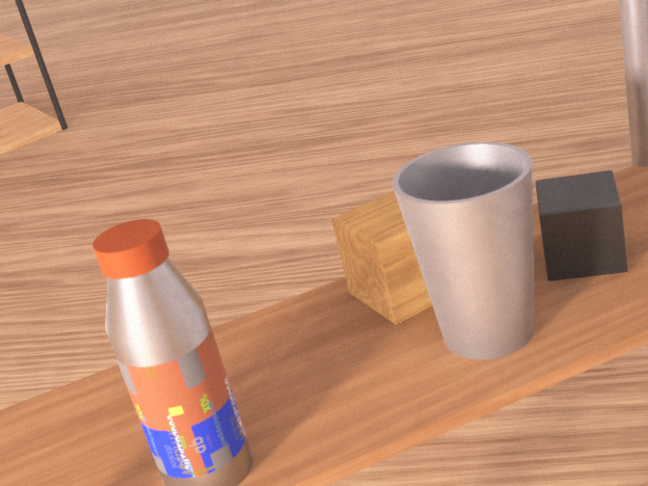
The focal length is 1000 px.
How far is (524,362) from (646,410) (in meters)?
0.440

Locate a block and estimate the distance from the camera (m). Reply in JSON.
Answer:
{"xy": [581, 226], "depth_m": 0.558}

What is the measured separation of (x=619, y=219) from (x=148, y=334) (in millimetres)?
272

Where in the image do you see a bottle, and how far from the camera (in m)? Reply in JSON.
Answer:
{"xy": [170, 361], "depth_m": 0.441}

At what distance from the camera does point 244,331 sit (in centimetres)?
60.5

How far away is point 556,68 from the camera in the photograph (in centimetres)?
172.9

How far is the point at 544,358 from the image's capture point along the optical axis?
1.689ft

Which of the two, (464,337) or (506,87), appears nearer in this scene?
(464,337)

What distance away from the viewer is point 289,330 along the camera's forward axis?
1.951ft

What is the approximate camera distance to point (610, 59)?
1.713m

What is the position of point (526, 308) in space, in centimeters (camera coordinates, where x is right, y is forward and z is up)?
(10.5, 51.8, -3.4)

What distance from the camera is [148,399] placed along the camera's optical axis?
1.480 ft

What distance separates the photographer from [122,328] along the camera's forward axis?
43.7cm

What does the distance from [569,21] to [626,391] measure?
1.179 meters

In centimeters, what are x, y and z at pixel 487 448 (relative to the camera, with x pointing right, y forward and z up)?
(14.8, 90.5, -18.6)

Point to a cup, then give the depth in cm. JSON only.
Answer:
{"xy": [473, 243], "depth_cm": 48.4}

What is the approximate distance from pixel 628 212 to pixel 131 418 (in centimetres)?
32.8

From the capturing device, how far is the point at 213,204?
5.021 ft
